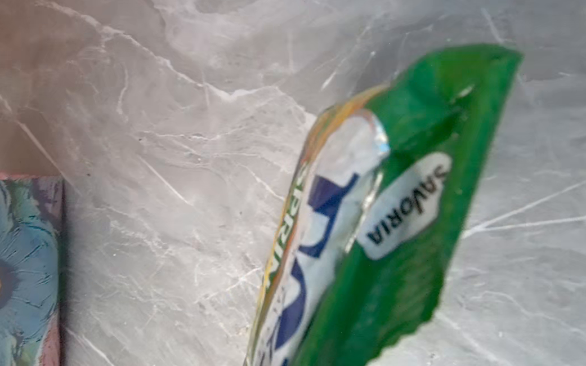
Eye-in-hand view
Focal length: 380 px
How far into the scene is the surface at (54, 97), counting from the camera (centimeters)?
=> Its depth is about 35.1 centimeters.
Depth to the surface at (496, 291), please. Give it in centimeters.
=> 18.5 centimeters.
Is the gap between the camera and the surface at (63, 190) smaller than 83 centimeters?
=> Yes.
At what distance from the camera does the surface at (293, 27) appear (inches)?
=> It's about 9.3 inches away.
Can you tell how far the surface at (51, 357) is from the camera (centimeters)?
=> Estimated at 31.1 centimeters.
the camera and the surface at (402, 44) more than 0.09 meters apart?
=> Yes.
